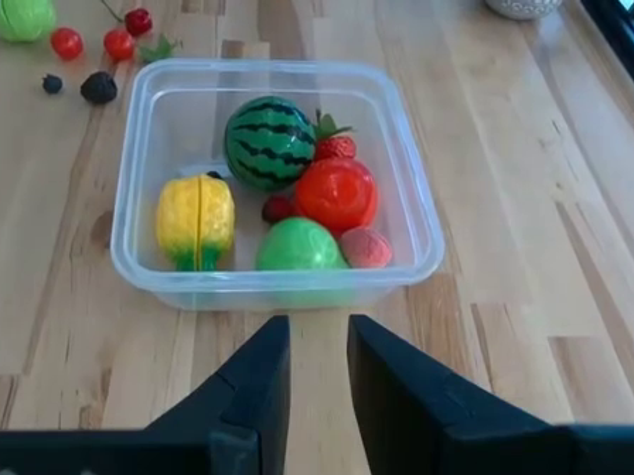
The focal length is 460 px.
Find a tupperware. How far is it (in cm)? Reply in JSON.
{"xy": [276, 178], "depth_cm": 31.1}
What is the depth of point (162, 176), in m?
0.308
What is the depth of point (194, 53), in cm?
42.6
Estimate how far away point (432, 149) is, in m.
0.385
